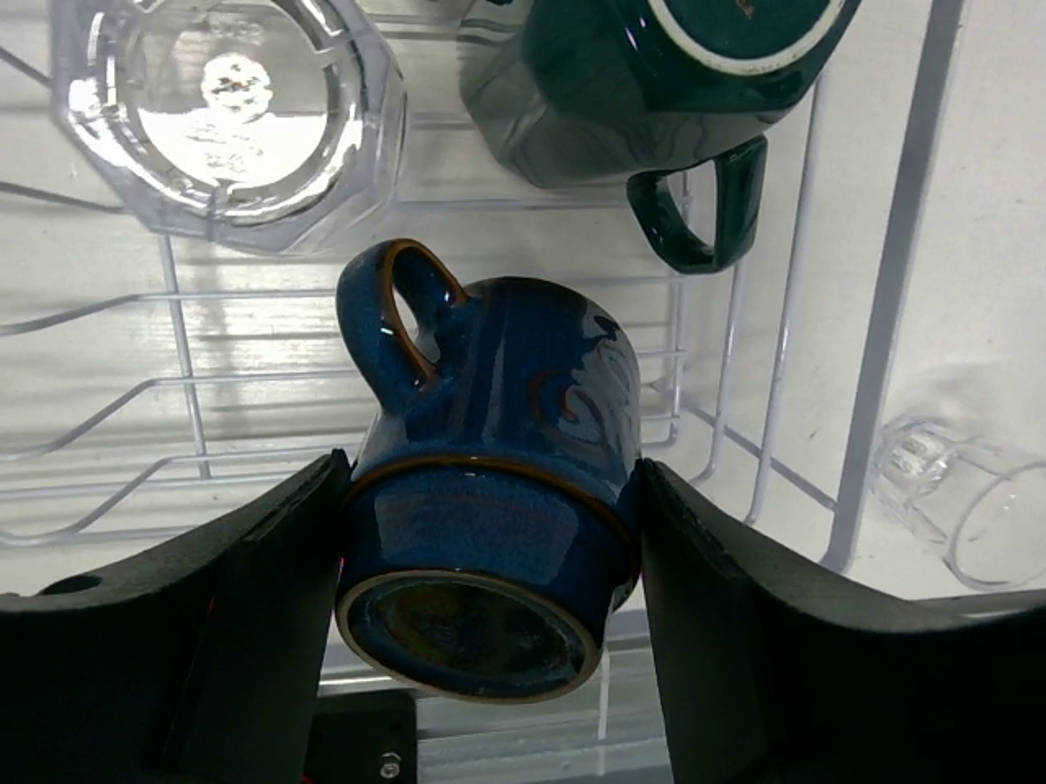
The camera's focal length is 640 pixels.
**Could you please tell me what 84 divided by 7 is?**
It is 12.

**Can you estimate how wide the navy mug near x=492, y=410 actually is in mm? Answer in a sentence.**
The physical width of the navy mug near x=492, y=410 comes out to 54 mm.

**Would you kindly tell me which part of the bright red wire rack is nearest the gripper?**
The rack is whitish, not red.

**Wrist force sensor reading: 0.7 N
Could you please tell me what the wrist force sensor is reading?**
The wrist force sensor is reading 0.7 N.

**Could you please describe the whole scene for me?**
A gripper with two black fingers is holding a glossy dark blue mug over a whitish wire rack. A dark green mug and a clear glass sit upside down near the top of the view. Another clear glass lies on its side on the pale surface to the right.

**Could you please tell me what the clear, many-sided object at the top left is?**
It is a clear drinking glass turned upside down.

